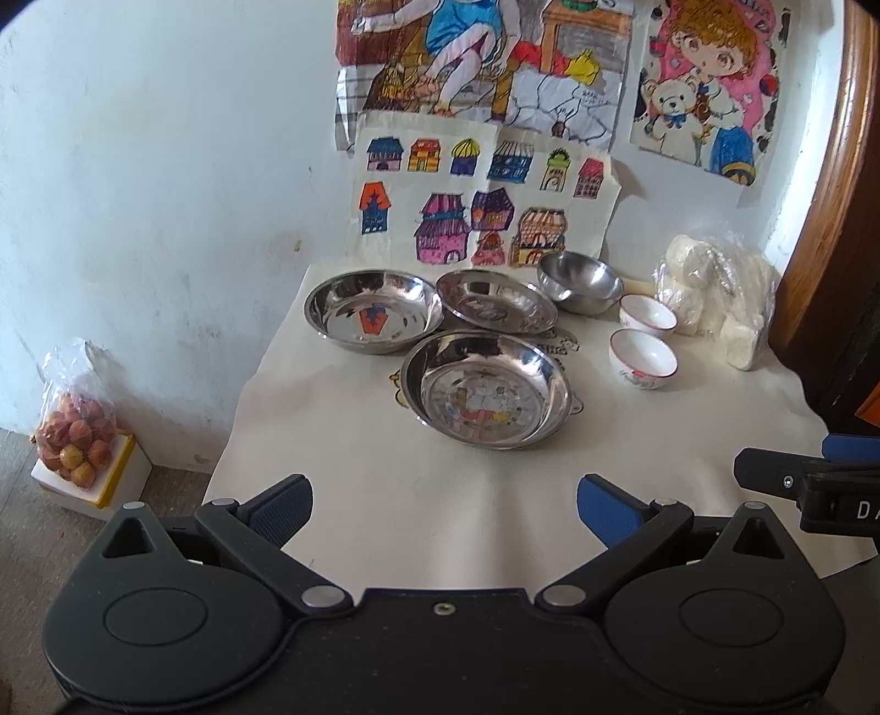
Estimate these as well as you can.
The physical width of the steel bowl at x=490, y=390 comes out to 0.16 m.
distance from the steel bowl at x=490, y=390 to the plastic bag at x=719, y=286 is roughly 0.37 m
